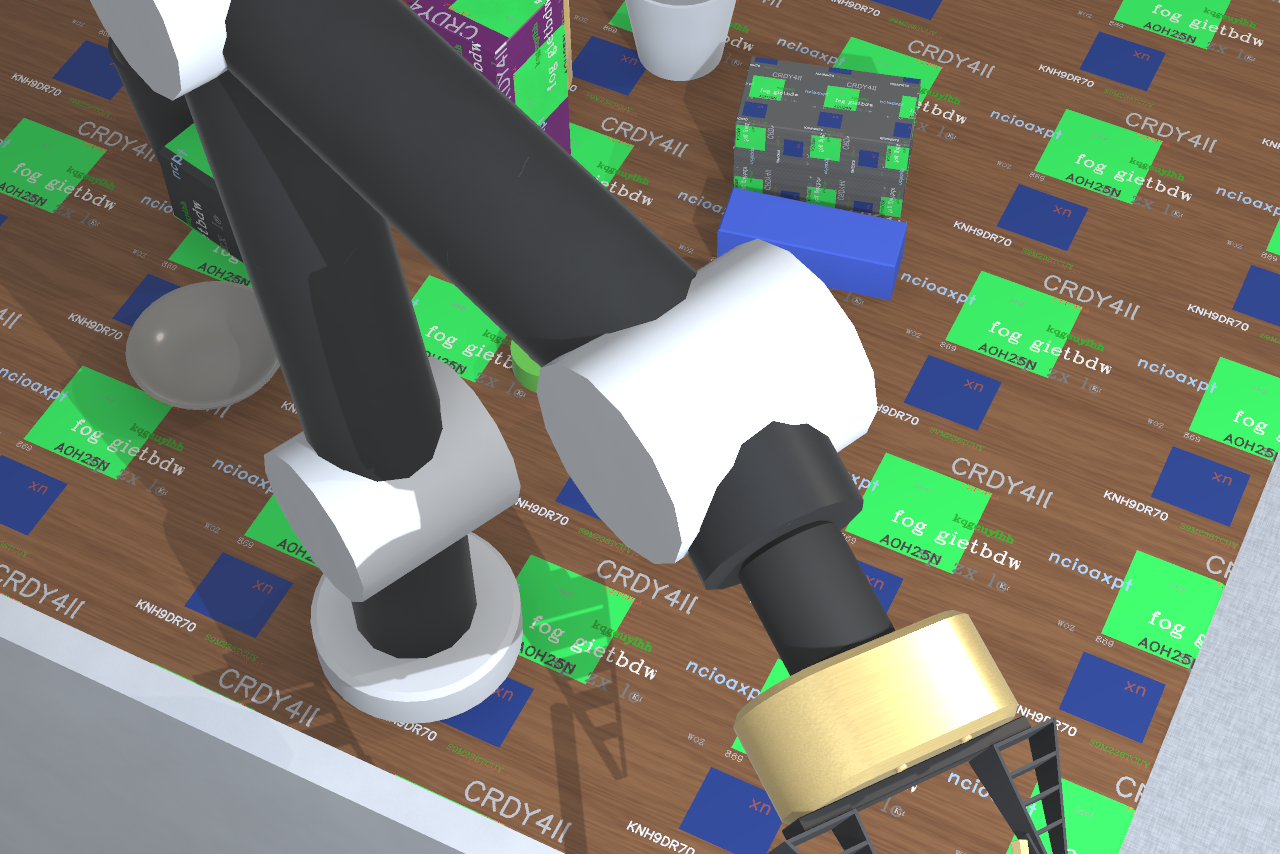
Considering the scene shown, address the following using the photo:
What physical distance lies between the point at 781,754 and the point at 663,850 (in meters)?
0.449

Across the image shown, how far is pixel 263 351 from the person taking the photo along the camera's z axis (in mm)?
1479

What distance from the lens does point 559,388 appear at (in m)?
0.899

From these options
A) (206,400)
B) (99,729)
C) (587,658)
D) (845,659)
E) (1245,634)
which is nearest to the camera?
(845,659)

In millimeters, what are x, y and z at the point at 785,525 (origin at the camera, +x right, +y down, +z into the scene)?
(58, 39, 868)

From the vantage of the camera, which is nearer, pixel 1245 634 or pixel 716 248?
pixel 716 248

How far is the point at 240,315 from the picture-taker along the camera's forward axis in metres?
1.493

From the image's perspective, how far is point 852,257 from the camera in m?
1.483

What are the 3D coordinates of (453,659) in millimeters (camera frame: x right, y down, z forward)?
(-111, 138, 1307)

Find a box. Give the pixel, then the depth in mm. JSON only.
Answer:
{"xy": [825, 135], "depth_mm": 1500}

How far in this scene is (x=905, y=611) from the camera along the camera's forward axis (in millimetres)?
1364

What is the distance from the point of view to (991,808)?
1.285 meters

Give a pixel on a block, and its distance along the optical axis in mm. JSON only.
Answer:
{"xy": [819, 239], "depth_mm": 1492}

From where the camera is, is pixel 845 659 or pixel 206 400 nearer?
pixel 845 659

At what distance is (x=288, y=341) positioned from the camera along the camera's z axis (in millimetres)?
1106

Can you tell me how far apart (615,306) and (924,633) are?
0.594 feet

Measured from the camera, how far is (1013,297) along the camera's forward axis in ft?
4.951

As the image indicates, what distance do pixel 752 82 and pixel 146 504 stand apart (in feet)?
1.653

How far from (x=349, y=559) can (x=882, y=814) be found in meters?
0.354
